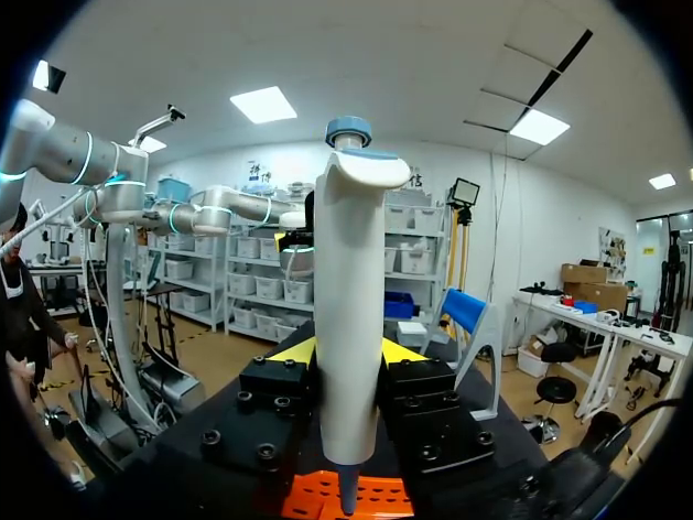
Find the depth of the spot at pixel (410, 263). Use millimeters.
2104 mm
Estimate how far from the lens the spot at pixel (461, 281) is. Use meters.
2.178 m
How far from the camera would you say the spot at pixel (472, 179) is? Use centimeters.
253.1 cm
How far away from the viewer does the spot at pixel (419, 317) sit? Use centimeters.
214.7 cm
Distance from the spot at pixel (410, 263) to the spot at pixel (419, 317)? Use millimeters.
545 mm
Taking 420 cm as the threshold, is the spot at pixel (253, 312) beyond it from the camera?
No
